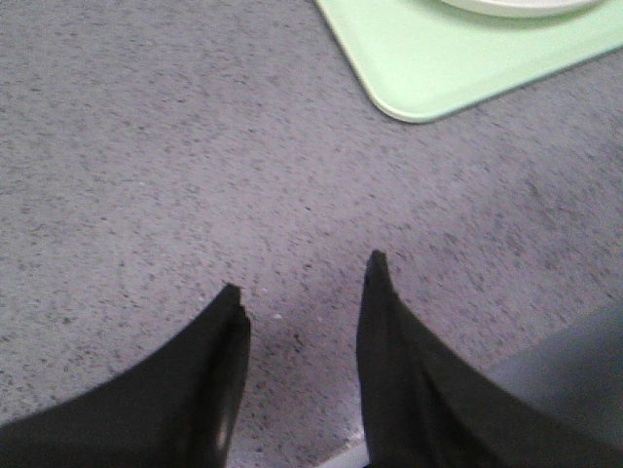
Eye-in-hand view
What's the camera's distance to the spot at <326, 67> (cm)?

34.0

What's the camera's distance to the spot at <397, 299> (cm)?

10.7

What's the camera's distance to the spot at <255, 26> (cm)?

35.4

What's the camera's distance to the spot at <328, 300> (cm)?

27.5

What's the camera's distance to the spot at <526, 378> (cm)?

25.9

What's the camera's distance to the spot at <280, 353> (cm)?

26.3

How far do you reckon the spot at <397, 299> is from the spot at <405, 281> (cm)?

17.8

